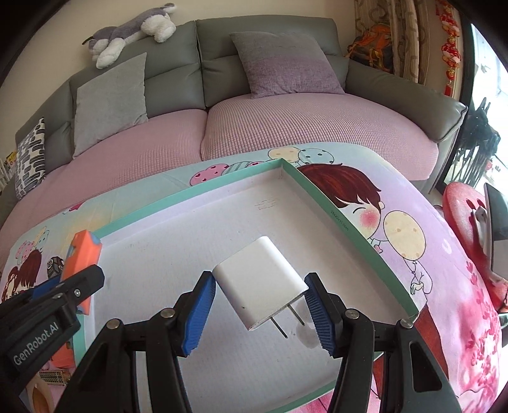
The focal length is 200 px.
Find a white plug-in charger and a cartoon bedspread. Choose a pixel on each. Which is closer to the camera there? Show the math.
White plug-in charger: at (256, 278), depth ≈ 10.5 cm
Cartoon bedspread: at (390, 230), depth ≈ 17.9 cm
Comparison: 10.5 < 17.9
Closer to the camera: white plug-in charger
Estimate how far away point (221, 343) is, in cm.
13.2
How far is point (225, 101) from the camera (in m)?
0.676
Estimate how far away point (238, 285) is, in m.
0.104
